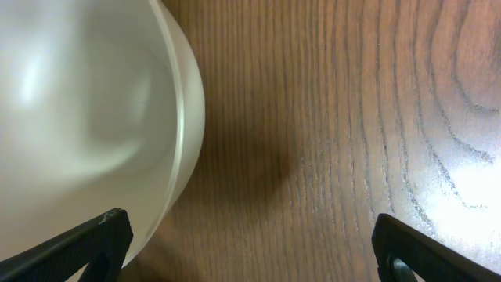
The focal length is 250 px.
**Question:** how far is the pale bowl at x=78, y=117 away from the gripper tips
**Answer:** 153 mm.

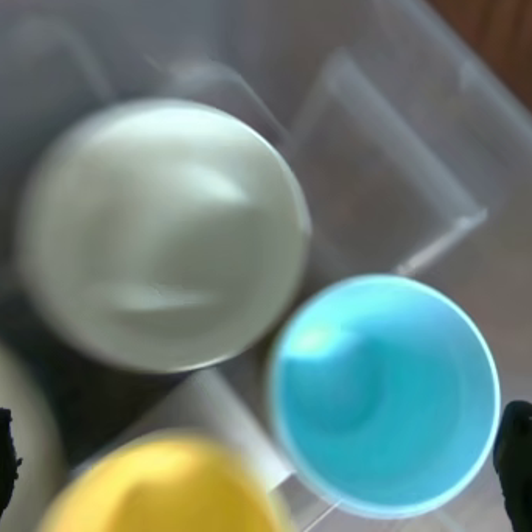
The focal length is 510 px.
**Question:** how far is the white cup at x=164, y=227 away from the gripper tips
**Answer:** 151 mm.

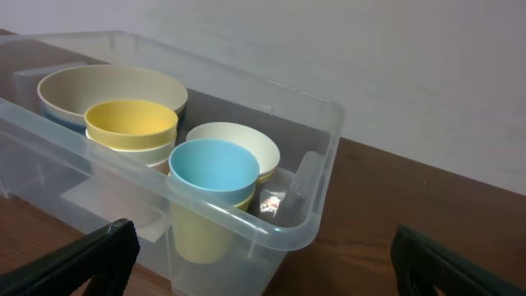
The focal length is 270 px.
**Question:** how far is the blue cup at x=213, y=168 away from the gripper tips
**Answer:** 164 mm.

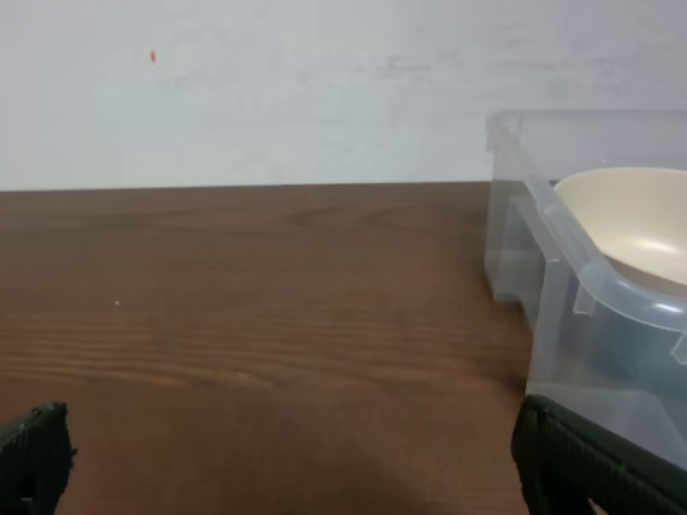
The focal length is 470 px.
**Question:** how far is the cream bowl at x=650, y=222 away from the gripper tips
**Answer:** 392 mm.

